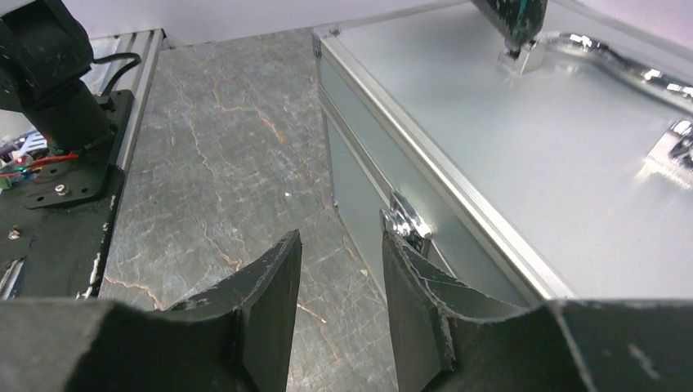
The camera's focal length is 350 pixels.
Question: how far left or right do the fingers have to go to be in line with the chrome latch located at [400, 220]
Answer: right by 2.6 centimetres

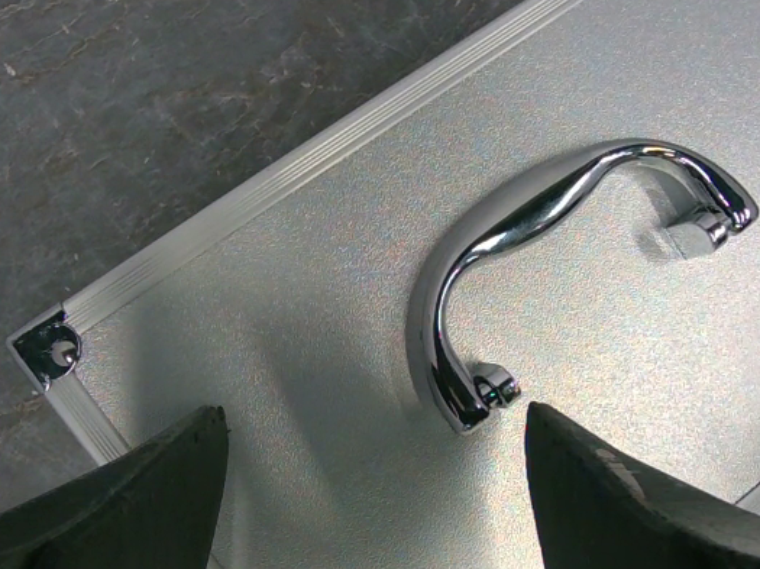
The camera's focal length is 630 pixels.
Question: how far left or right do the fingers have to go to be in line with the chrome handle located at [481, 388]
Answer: right by 2.7 centimetres

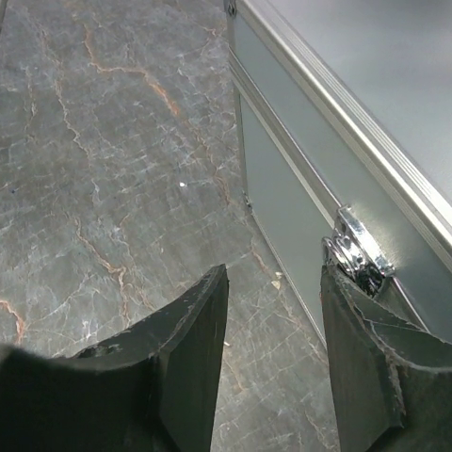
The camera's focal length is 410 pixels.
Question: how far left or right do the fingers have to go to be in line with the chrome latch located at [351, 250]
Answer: right by 2.8 centimetres

